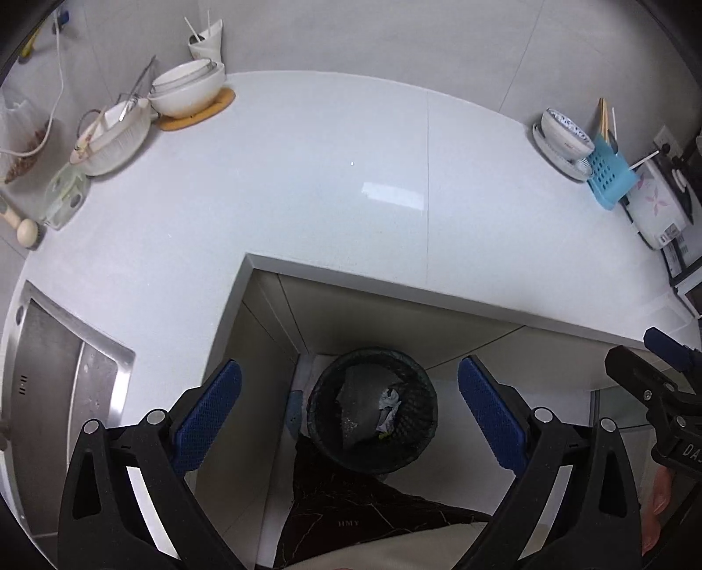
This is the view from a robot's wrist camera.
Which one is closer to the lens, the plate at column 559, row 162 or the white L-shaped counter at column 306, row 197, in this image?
Closer: the white L-shaped counter
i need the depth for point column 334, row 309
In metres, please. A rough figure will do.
0.45 metres from the camera.
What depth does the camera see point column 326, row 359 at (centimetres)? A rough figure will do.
Approximately 87 centimetres.
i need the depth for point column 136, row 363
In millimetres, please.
Roughly 226 millimetres.
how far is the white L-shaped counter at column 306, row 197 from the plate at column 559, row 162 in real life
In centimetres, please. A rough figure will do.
The distance is about 55 centimetres.
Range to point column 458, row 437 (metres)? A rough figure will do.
The depth is 0.95 metres.
